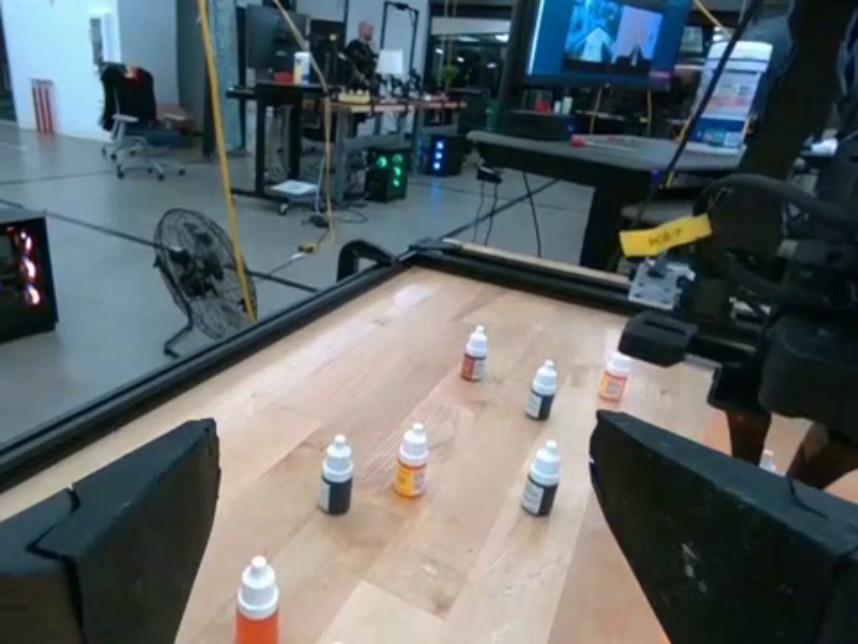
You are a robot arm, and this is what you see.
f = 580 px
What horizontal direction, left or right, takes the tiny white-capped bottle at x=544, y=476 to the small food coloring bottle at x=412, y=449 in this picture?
left
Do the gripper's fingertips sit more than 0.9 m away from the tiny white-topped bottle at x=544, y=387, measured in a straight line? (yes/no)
no
